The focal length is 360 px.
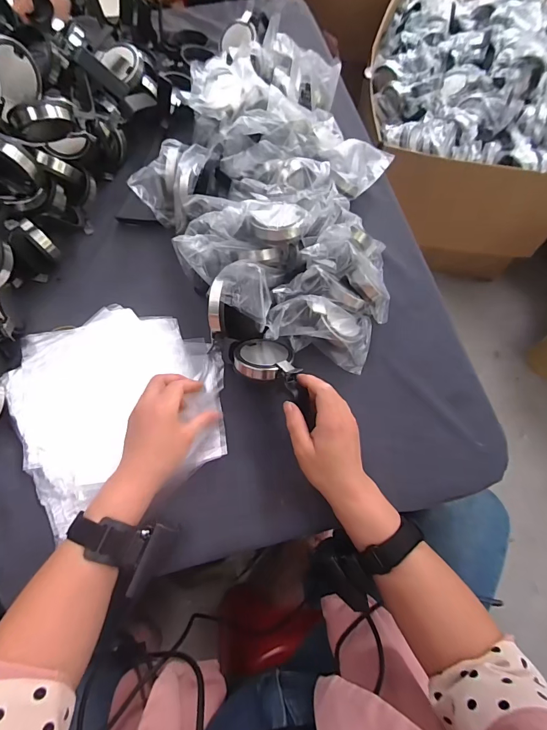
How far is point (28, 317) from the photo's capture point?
0.47 meters

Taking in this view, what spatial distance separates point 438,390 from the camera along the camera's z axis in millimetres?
454

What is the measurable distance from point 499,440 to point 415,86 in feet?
2.35

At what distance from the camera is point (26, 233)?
438 millimetres

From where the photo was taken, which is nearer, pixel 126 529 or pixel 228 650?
pixel 126 529

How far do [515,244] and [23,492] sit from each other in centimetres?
110.7

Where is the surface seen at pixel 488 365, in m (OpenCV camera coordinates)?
(0.555, 0.002, 0.935)

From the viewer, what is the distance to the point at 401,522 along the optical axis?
0.37 metres

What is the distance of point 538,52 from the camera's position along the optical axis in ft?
2.34

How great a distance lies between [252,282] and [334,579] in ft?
1.08

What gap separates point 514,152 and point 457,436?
638 millimetres

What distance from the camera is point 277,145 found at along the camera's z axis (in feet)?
1.53

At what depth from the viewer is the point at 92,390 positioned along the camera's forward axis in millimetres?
428

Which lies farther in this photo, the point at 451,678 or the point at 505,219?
the point at 505,219

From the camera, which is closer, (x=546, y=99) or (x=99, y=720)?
(x=99, y=720)

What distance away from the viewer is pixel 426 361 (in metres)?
0.47

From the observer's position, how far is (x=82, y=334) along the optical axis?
445mm

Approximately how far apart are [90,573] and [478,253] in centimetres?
112.1

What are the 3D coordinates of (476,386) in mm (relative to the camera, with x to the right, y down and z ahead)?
(252, 26, 451)

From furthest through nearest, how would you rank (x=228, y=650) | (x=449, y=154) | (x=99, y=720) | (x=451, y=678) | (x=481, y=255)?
(x=481, y=255) > (x=449, y=154) > (x=228, y=650) > (x=99, y=720) > (x=451, y=678)

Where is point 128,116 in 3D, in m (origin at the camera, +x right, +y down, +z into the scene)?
(-0.204, -0.350, 0.511)

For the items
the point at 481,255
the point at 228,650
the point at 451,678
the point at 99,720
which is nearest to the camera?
the point at 451,678

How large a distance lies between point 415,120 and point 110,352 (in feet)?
2.48
